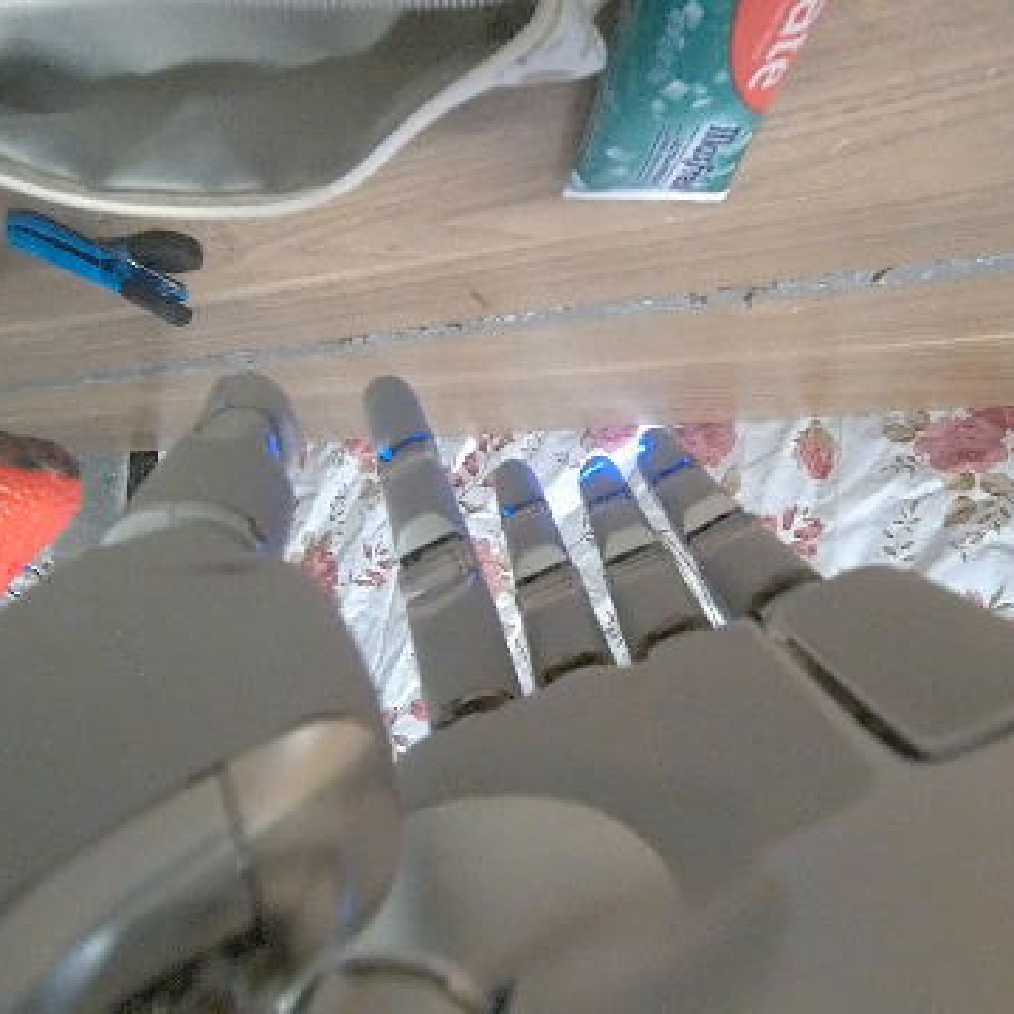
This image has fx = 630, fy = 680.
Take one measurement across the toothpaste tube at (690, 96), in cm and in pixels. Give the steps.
Real size ~ 4.0 cm
Opposite edges: (607, 70), (760, 119)
Size in pixels = sqrt((760 - 607)**2 + (119 - 70)**2) = 161 px
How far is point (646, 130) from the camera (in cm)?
16.7
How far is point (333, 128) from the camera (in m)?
0.163
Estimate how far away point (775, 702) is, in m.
0.067
